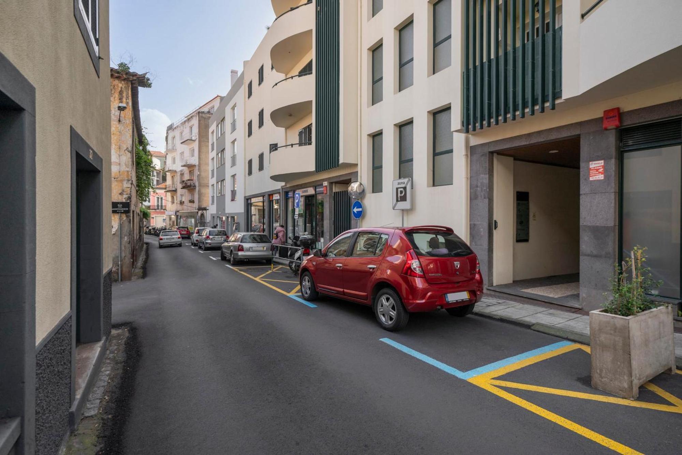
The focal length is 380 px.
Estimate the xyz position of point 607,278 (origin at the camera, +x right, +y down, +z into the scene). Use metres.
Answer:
(4.98, 0.95, 7.07)

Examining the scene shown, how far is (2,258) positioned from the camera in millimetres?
2273

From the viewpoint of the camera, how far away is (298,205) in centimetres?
1738

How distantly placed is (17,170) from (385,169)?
11.4 m

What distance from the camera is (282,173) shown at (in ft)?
60.7

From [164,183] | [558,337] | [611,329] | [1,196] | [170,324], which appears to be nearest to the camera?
[1,196]

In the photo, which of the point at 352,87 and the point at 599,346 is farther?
the point at 352,87

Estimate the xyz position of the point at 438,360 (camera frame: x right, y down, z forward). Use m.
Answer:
(1.27, 1.73, 4.93)

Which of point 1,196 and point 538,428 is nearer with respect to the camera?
point 1,196

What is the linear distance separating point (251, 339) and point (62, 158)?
370 cm

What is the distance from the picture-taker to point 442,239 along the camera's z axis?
661 cm

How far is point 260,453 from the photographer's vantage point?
3.00m

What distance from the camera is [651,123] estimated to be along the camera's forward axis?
21.9 feet

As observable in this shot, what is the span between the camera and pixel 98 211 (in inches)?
199

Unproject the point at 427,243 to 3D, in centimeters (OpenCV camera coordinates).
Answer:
(147, 27, 642)

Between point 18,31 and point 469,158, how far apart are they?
9400 mm

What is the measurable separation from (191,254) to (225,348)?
1897cm

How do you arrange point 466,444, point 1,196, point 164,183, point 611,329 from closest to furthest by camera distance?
point 1,196 → point 466,444 → point 611,329 → point 164,183

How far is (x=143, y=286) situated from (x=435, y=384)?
10.3 meters

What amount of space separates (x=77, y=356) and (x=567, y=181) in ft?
41.8

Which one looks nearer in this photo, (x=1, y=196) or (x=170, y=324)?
(x=1, y=196)

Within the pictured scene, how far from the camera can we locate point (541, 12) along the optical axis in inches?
299

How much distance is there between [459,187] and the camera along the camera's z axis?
1009cm
